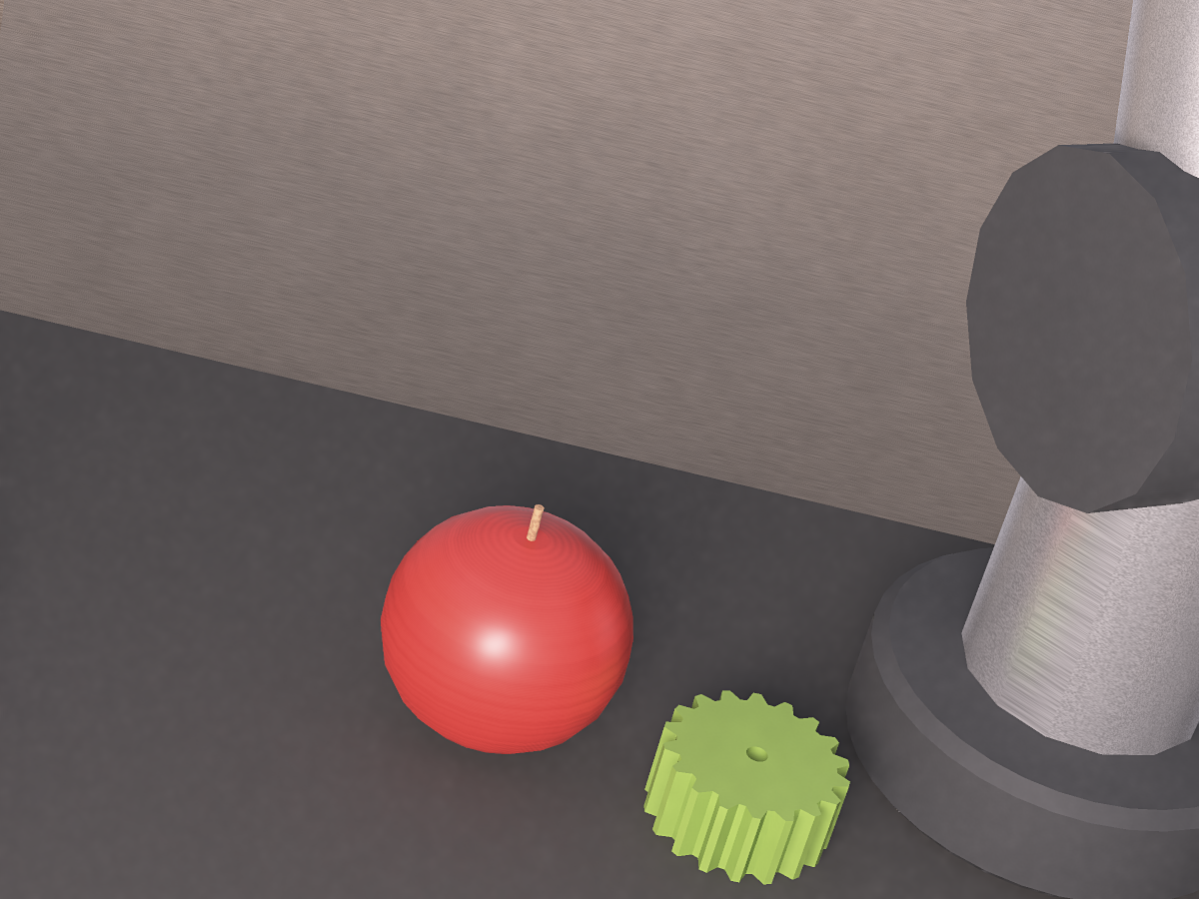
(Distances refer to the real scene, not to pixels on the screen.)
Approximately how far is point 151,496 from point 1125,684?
0.284m

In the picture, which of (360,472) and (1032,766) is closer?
(1032,766)

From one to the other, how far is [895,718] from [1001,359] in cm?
10.7

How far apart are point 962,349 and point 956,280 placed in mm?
55

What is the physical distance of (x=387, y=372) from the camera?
6.684 feet

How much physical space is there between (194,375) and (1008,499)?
1240 mm

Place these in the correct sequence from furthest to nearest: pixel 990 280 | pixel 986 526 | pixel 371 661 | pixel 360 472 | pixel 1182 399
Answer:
pixel 986 526, pixel 360 472, pixel 371 661, pixel 990 280, pixel 1182 399

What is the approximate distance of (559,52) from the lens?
6.194 ft

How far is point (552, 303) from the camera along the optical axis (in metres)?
1.994

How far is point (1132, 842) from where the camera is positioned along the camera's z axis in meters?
0.761

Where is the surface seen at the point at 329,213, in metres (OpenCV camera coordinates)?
(-0.186, -0.163, 1.970)

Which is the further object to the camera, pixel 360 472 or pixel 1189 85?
pixel 360 472

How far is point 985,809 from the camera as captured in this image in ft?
2.510

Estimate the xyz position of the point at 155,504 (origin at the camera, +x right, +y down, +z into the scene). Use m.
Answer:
(-0.129, 0.016, 0.830)

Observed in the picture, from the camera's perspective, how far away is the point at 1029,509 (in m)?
0.763

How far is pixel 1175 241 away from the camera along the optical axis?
679 mm

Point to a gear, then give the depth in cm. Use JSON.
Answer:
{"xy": [746, 786], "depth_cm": 75.0}

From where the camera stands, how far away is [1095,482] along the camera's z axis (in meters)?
0.712
